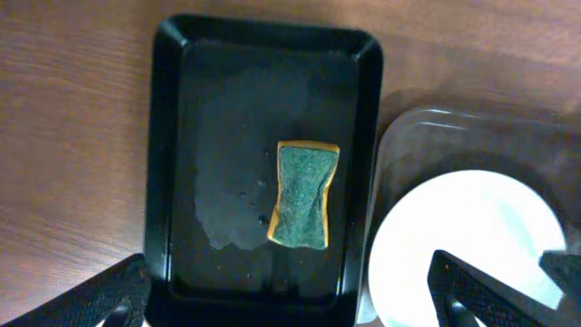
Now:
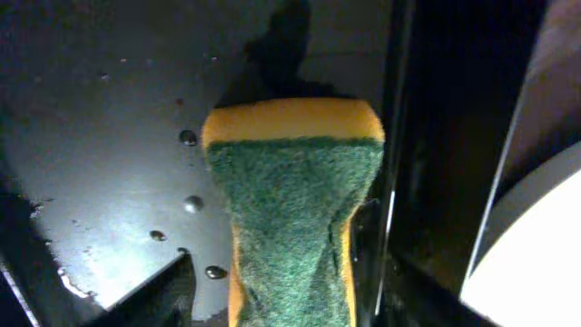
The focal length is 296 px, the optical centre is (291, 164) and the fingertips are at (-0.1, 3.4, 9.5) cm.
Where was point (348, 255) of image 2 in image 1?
[325, 204]
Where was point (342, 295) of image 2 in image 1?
[321, 219]
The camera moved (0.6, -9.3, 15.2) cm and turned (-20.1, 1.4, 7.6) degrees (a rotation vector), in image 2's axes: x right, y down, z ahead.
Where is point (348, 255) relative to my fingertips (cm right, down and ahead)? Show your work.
Match in image 1: (325, 204)
Lens distortion: small
Corrected for the turn = (325, 204) rotated by (20.1, -1.4, -7.6) degrees = (316, 95)
Shift in y = 95 - 255 = -160 px
Pixels from centre = 95 - 164 = -69 px
Depth = (focal length · move down - pixels from centre · move ahead) / shift = (296 · (-9.3) - (-69) · 15.2) / (-160) = (-2752.8 - (-1048.8)) / (-160) = -1704 / (-160) = 10.7 cm
Right of the camera = (x - centre x) · depth / focal length = (348 - 291) · 10.7 / 296 = 2.1 cm
Down from the camera = (y - centre y) · depth / focal length = (255 - 164) · 10.7 / 296 = 3.3 cm
Offset = (right, down, depth) - fingertips = (2.1, 3.3, 10.7) - (-0.1, 3.4, 9.5) = (2.2, -0.1, 1.2) cm
Between the fingers? maybe
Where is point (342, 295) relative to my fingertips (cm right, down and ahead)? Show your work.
Match in image 1: (321, 219)
Lens distortion: small
Corrected for the turn = (321, 219) rotated by (20.1, -1.4, -7.6) degrees = (314, 110)
Shift in y = 110 - 295 = -185 px
Pixels from centre = 110 - 164 = -54 px
Depth = (focal length · move down - pixels from centre · move ahead) / shift = (296 · (-9.3) - (-54) · 15.2) / (-185) = (-2752.8 - (-820.8)) / (-185) = -1932 / (-185) = 10.4 cm
Right of the camera = (x - centre x) · depth / focal length = (342 - 291) · 10.4 / 296 = 1.8 cm
Down from the camera = (y - centre y) · depth / focal length = (295 - 164) · 10.4 / 296 = 4.6 cm
Offset = (right, down, depth) - fingertips = (1.8, 4.6, 10.4) - (-0.1, 3.4, 9.5) = (1.9, 1.2, 0.9) cm
Between the fingers? maybe
